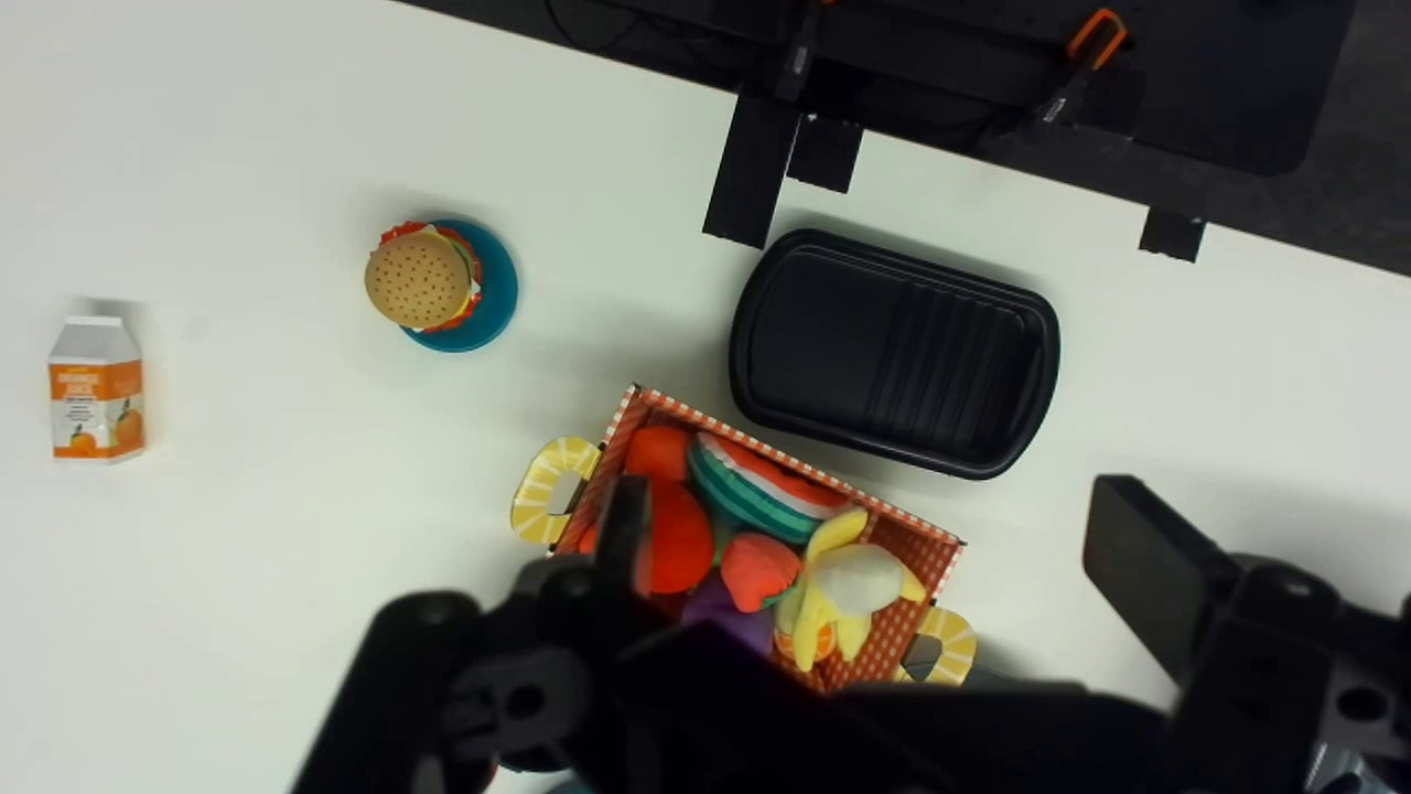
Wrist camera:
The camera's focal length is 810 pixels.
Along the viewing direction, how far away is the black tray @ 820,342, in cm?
64.4 cm
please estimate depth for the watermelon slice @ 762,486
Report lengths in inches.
22.1 in
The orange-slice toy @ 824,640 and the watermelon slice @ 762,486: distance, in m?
0.133 m
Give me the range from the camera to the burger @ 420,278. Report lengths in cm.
55.4 cm
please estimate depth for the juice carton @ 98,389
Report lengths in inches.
22.5 in
